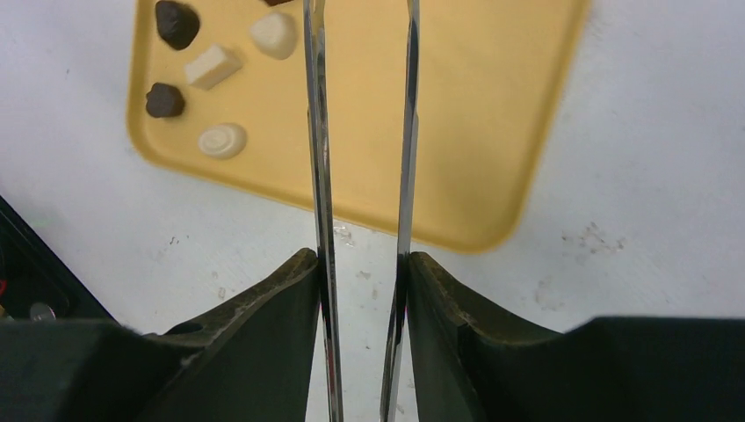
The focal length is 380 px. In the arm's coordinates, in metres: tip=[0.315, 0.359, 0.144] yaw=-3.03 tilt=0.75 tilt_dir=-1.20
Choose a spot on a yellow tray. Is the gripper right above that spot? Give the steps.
Yellow tray: pixel (497, 44)
Spot straight below the gripper: (404, 210)
Offset right in the picture ≈ 0.058 m
Offset up in the picture ≈ 0.109 m
Picture right, in the arm's axes = (cos(yaw), sin(yaw)) = (cos(-3.03), sin(-3.03)) = (-0.994, -0.111)
Picture up, in the arm's axes = (-sin(yaw), cos(yaw)) = (0.111, -0.994)
Move = offset right · picture right + offset up · picture up = 0.058 · (-0.994, -0.111) + 0.109 · (0.111, -0.994) = (-0.046, -0.115) m
Goal = tip + move = (0.315, 0.359) + (-0.046, -0.115) = (0.269, 0.244) m
Length of the move = √((-0.046)² + (-0.115)²) = 0.124 m
Lined up (within 0.02 m)? 0.124 ≥ 0.02, so no
